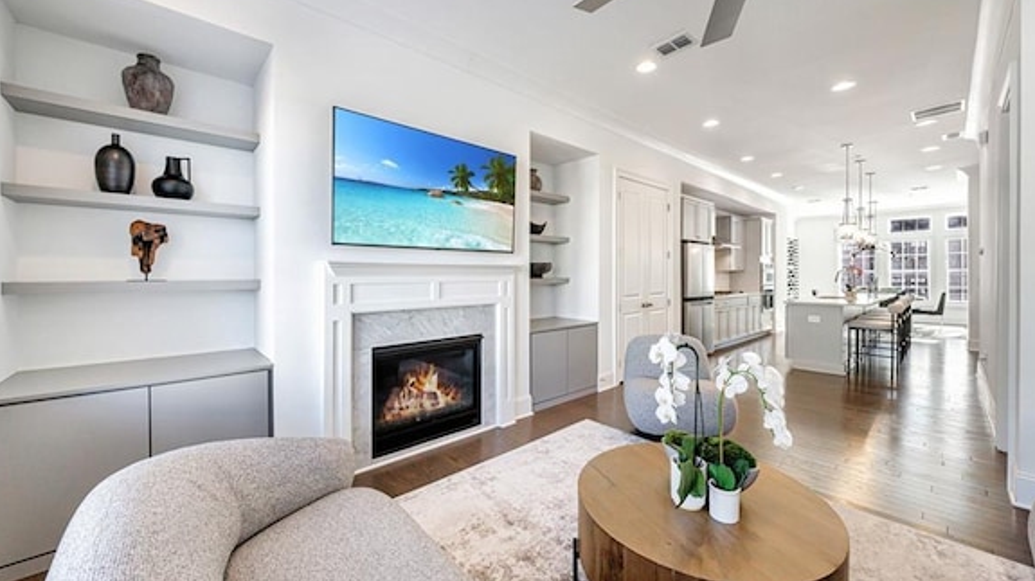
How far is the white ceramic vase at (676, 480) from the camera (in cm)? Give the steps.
Edges: (674, 449), (681, 509)
Real size: about 22.2 cm
Size in pixels = sqrt((681 - 674)^2 + (509 - 449)^2) = 60 px
Focal length: about 430 px
Depth = focal length * real size / size in pixels = 430 * 22.2 / 60 = 159.1 cm
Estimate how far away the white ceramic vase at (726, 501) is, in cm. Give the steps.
Edges: (709, 482), (736, 524)
Real size: about 17.3 cm
Size in pixels = sqrt((736 - 709)^2 + (524 - 482)^2) = 50 px
Depth = focal length * real size / size in pixels = 430 * 17.3 / 50 = 148.8 cm
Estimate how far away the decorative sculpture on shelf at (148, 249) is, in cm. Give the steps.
Edges: (147, 221), (147, 280)
Real size: about 34.1 cm
Size in pixels = 280 - 221 = 59 px
Depth = focal length * real size / size in pixels = 430 * 34.1 / 59 = 248.5 cm
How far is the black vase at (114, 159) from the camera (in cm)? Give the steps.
Edges: (114, 133), (114, 193)
Real size: about 32.8 cm
Size in pixels = 193 - 133 = 60 px
Depth = focal length * real size / size in pixels = 430 * 32.8 / 60 = 235.1 cm
